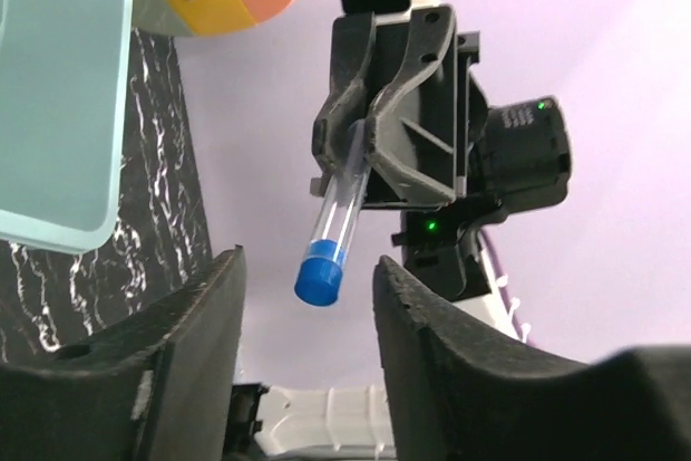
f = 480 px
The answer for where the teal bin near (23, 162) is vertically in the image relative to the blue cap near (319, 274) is up.
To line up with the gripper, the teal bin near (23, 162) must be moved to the right in this image.
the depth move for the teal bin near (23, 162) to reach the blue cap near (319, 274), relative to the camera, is closer
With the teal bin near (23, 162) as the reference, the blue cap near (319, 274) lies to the right in the picture.
